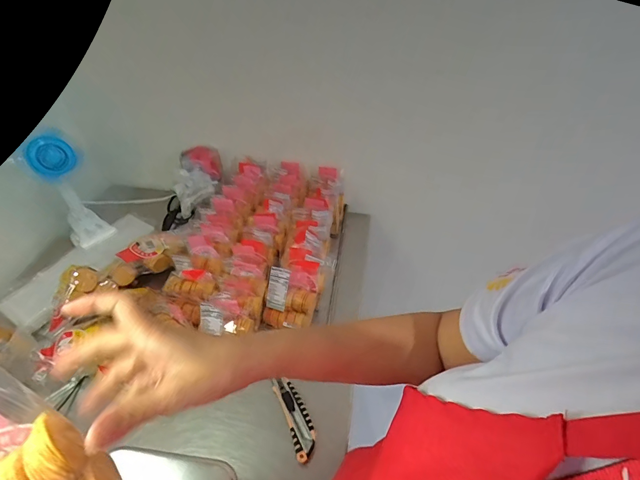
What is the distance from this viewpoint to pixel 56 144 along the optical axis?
2.130 ft

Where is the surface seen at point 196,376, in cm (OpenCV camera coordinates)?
(-8.5, 9.4, 24.0)

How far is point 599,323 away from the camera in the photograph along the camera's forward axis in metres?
0.20

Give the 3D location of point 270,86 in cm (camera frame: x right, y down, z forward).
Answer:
(-10.2, -31.3, 71.4)

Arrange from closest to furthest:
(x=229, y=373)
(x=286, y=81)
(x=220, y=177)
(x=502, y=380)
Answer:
1. (x=502, y=380)
2. (x=229, y=373)
3. (x=286, y=81)
4. (x=220, y=177)

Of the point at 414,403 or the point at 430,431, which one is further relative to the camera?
the point at 414,403

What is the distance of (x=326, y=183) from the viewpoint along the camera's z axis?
0.80 metres

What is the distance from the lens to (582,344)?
196 mm

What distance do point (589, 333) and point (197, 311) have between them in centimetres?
54.0

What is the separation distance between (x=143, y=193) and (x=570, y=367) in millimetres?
1000

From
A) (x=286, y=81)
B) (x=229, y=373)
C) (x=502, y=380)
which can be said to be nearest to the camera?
(x=502, y=380)

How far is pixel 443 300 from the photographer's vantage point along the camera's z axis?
40.06 inches

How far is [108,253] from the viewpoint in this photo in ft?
2.53

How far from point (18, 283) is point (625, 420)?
912 mm

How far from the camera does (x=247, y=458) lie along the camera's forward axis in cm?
51.6

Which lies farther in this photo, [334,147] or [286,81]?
[334,147]

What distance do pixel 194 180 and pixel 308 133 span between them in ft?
0.94

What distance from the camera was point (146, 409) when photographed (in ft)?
0.72

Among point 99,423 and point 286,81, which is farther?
point 286,81

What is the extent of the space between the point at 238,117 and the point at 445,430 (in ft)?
2.65

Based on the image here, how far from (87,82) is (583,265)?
102.5 cm

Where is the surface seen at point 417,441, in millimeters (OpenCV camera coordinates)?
(67, 138, 240)

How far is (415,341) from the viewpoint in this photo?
36.1 cm
